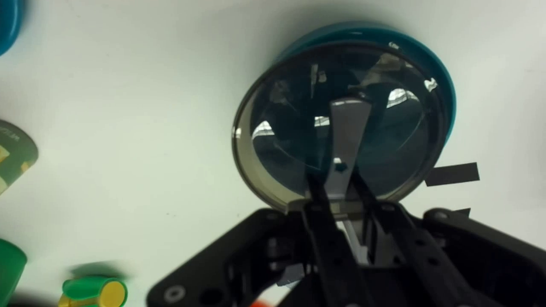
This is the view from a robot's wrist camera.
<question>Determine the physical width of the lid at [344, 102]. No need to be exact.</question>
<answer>0.08 meters</answer>
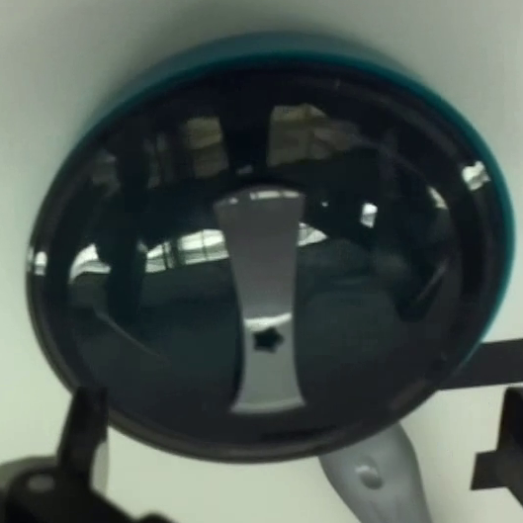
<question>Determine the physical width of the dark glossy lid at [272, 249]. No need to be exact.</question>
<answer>0.12 meters</answer>
